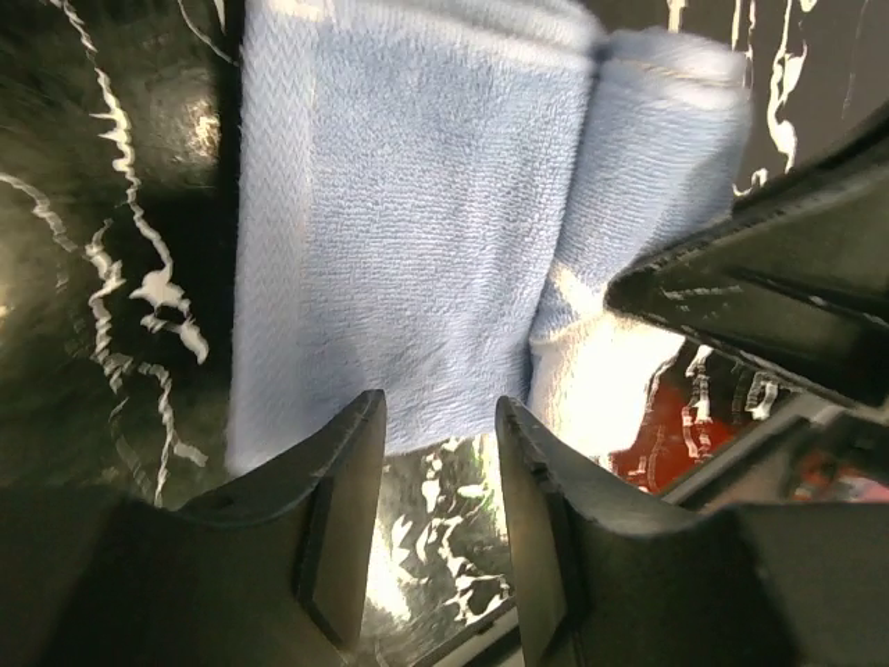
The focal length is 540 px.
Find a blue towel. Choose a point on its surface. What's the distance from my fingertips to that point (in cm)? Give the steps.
Where the fingertips would meet: at (439, 409), depth ≈ 14.9 cm
Blue towel: at (414, 131), depth ≈ 14.0 cm
Ahead = object depth − fingertip depth = 14.0 − 14.9 = -0.9 cm
Right of the fingertips ≈ -0.6 cm
Down from the fingertips ≈ -7.3 cm
Straight-line distance = √(ahead² + right² + down²) = √((-0.9)² + (-0.6)² + (-7.3)²) = 7.4 cm
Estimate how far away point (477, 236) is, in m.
0.16
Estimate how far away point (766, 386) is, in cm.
32.6
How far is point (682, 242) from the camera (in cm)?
16.2
